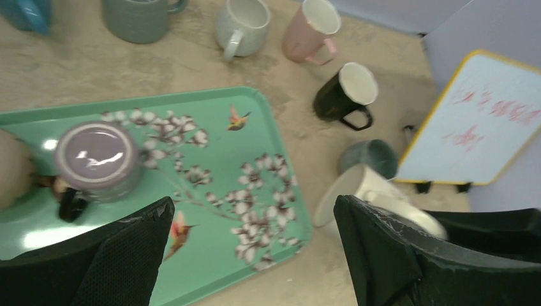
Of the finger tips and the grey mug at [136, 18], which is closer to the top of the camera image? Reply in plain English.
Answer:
The grey mug at [136, 18] is nearer the top of the camera image than the finger tips.
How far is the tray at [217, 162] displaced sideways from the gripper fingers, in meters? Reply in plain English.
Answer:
The lateral move that lines the hand up with the tray at [217, 162] is 0.09 meters to the left.
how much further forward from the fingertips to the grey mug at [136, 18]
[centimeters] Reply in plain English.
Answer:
To be level with the grey mug at [136, 18], the gripper must still advance 35 centimeters.
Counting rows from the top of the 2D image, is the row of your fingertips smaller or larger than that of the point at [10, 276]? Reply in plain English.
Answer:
The row number is smaller for the fingertips.
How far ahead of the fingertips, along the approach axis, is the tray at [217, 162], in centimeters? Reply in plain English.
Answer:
Along the tool axis, the tray at [217, 162] sits beyond the tool tip by 21 centimeters.
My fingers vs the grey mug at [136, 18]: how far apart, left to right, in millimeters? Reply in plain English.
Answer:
The arm's lateral step to align the jaws with the grey mug at [136, 18] is 202 millimeters to the left.
